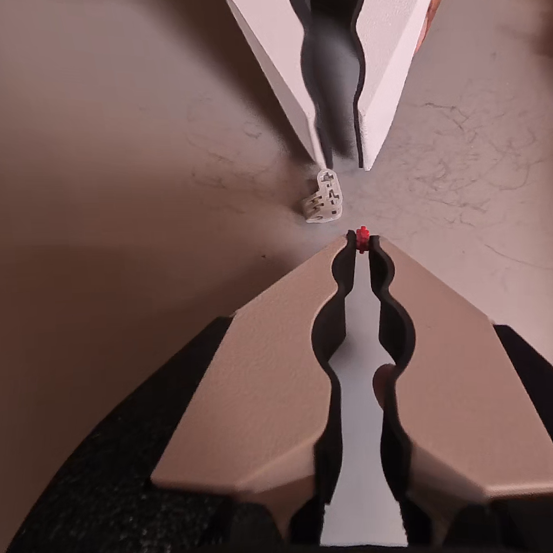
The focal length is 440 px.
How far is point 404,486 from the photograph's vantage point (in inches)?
2.83

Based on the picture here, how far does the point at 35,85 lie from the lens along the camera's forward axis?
207 mm

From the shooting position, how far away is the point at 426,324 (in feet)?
0.293

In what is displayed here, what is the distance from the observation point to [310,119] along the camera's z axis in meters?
0.155

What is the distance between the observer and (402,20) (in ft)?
0.428

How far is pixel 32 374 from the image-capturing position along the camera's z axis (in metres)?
0.185

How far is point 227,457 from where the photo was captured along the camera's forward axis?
70mm

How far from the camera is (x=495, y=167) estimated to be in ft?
0.551
